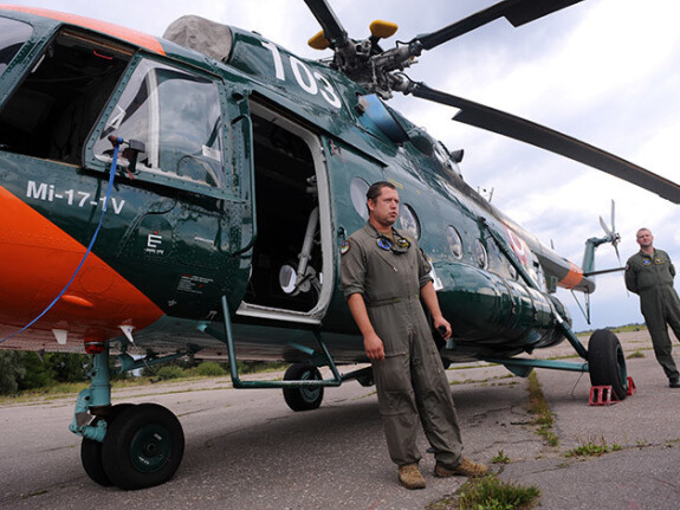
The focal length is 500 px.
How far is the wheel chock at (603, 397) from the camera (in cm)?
521.1
